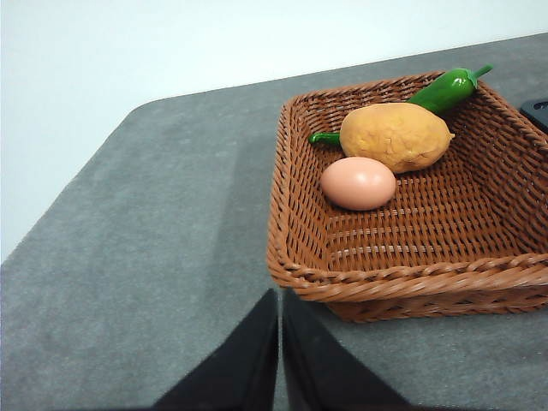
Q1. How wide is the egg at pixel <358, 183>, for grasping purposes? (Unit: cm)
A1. 5.9 cm

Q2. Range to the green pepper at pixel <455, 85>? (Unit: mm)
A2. 358 mm

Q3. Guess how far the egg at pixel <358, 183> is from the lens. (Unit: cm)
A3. 30.1 cm

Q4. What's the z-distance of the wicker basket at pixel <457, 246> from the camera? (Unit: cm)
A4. 27.6 cm

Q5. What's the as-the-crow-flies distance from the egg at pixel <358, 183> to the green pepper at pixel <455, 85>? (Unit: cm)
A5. 14.9 cm

